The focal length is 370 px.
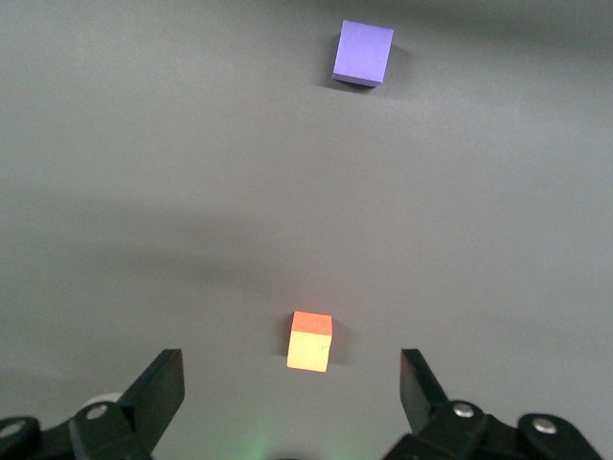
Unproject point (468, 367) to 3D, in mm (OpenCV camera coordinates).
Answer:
(264, 225, 609)

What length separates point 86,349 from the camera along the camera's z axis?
2.064ft

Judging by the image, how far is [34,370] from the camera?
64.4 centimetres

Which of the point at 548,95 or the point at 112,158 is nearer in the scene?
the point at 548,95

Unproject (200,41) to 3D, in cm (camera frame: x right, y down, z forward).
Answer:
(-14.7, -25.7, 49.8)

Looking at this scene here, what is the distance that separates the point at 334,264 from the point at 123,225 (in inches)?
13.09

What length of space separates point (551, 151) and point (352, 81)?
0.296 m

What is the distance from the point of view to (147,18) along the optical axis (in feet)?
1.617

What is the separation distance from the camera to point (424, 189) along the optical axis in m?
0.537

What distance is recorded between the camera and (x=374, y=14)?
0.481m

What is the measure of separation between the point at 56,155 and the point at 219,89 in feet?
0.881

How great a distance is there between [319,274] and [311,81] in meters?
0.281

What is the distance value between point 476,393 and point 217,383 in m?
0.441

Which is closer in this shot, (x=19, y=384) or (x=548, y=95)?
(x=548, y=95)

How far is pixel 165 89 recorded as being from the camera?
1.691ft

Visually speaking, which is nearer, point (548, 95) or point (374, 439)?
point (548, 95)

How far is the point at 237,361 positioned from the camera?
2.048 ft

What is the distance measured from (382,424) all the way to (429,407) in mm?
609

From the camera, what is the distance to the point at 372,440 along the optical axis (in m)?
0.655

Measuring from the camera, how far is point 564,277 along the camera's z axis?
1.842ft

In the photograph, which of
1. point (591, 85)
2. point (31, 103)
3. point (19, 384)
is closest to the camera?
point (591, 85)

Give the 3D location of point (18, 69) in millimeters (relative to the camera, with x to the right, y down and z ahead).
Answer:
(-408, -228, 517)

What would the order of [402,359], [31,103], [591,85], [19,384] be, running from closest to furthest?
1. [402,359]
2. [591,85]
3. [31,103]
4. [19,384]
